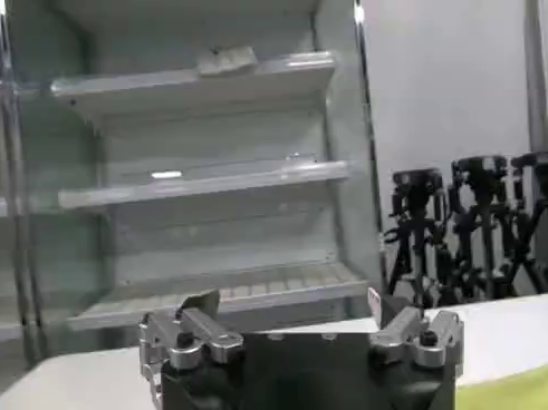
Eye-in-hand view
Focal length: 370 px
Input: What is the depth value of point <373, 276> (meters)? Round it. Reply in plain English.
Output: I'd say 1.1 metres.
Input: Is point <270, 39> further away from the camera than point <22, 275>? Return a boolean.
Output: True
Input: Work out how far point <268, 119> is from the camera's viewpoint. Measure in meters. Round it. Reply in plain English.
Output: That's 1.5 metres.
Input: Between point <268, 119> and point <470, 390>, what's the distance (meters)? Round it. Reply in plain English.
Output: Just about 1.3 metres.
Input: Tell me: point <470, 390> or point <238, 208>, which is nearer the camera? Reply in plain English.
Output: Point <470, 390> is closer.
Input: I'd like the distance from the camera to point <262, 233>. Measure in meters. Round it. Reply in plain English.
Output: Depth: 1.5 metres.
Input: need distance point <270, 39> to point <22, 275>
Measure in meters. Round it. Reply in plain English.
Output: Best guess: 1.2 metres.
